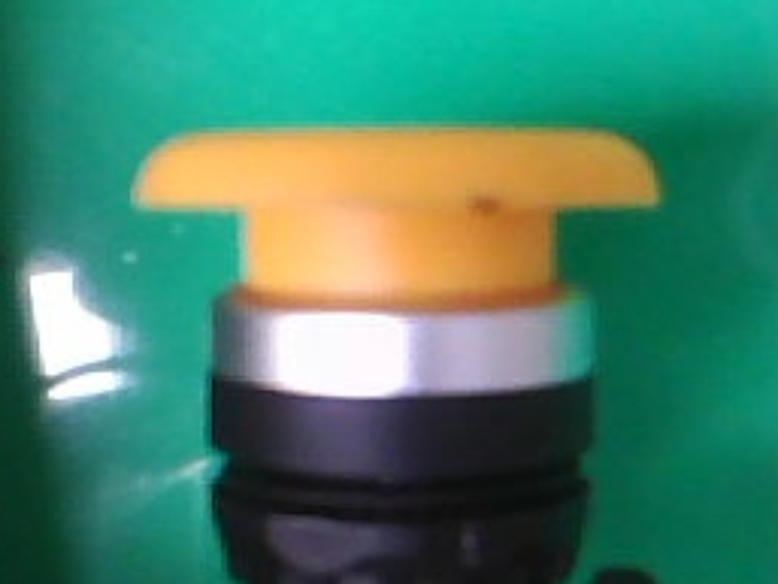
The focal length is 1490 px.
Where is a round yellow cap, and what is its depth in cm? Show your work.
Pixel: (364, 216)
Edges: (396, 128), (396, 304)
Size in pixels = 304 - 128 = 176 px
Actual size ≈ 1.1 cm
Depth = focal length * actual size / size in pixels = 1490 * 1.1 / 176 = 9.3 cm
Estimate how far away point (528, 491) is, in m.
0.10
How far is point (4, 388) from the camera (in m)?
0.16
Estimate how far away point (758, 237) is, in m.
0.17
